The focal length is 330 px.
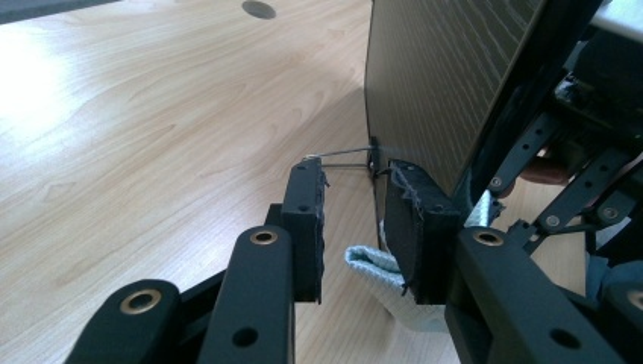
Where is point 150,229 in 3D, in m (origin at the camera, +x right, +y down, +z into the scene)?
(-0.121, 0.034, 0.233)

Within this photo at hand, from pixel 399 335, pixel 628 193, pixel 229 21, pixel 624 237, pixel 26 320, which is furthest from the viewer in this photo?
pixel 624 237

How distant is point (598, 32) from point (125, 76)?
0.352 m

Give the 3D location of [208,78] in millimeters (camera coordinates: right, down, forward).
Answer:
(-120, -110, 347)

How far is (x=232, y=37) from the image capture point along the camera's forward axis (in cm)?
40.7

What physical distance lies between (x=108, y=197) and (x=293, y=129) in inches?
6.89

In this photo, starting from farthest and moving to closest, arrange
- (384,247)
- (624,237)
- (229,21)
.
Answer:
(624,237) → (229,21) → (384,247)

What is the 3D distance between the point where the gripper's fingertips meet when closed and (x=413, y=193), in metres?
0.027

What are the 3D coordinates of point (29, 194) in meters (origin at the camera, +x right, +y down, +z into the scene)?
(-0.198, 0.009, 0.221)

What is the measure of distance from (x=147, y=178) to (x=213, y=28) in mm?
241

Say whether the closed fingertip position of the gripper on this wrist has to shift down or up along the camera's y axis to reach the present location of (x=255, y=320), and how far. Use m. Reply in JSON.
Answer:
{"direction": "down", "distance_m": 0.020}

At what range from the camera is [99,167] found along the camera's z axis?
0.248m

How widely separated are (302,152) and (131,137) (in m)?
0.150

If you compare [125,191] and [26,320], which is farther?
[125,191]

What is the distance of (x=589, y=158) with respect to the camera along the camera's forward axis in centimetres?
16.8

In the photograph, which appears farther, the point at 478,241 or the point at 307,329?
the point at 307,329

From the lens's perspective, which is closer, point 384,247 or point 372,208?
point 384,247

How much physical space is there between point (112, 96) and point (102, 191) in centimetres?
10.4

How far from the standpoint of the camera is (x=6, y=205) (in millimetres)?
213

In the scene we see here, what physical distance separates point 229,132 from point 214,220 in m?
0.096

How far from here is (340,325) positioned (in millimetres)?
234

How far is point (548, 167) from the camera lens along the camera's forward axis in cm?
20.1

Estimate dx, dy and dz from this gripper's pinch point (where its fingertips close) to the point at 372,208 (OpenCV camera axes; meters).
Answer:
(0.038, 0.023, 0.198)

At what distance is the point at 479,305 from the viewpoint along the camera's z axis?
0.061 metres

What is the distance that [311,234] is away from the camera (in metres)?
0.080

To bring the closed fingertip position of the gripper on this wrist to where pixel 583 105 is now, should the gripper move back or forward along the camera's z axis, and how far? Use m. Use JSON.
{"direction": "forward", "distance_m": 0.043}

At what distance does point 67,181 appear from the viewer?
234 mm
